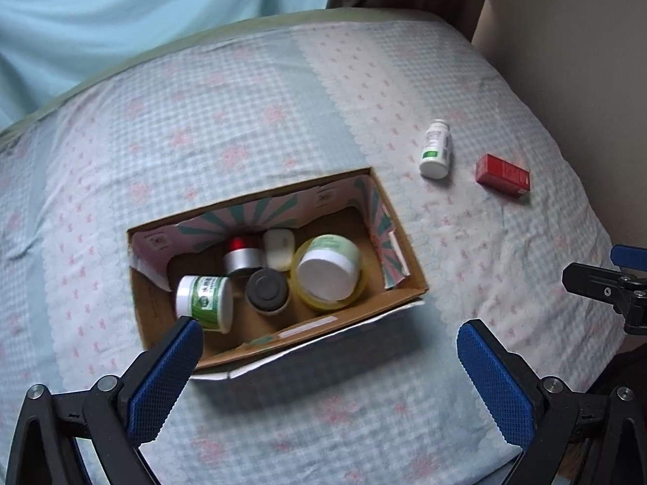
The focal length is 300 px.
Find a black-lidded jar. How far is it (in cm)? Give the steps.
Pixel: (267, 285)
Opposite edges: (266, 268), (266, 316)
Span in the image = 316 - 268 = 48 px
Real span ≈ 5.6 cm
Depth = focal length * real span / span in the image = 300 * 5.6 / 48 = 35.0 cm
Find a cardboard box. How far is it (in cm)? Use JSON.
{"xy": [349, 203], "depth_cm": 42.2}
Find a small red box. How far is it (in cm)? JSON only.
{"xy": [496, 174], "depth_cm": 45.1}
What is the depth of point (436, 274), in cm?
42.0
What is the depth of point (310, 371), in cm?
35.2
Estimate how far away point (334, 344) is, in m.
0.369
